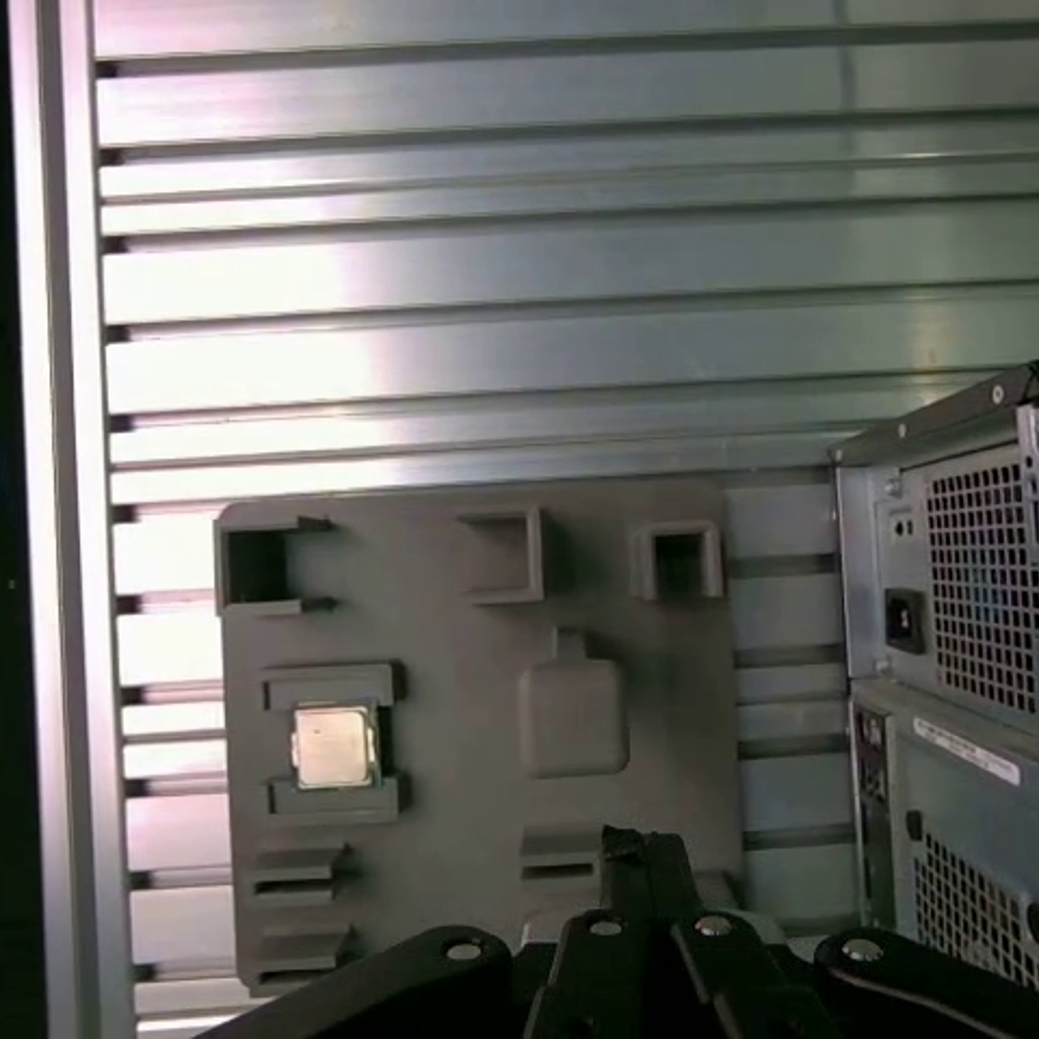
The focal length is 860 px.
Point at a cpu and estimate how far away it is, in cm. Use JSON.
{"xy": [336, 747], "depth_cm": 35.2}
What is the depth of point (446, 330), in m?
0.38
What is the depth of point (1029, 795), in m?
0.22
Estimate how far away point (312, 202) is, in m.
0.38
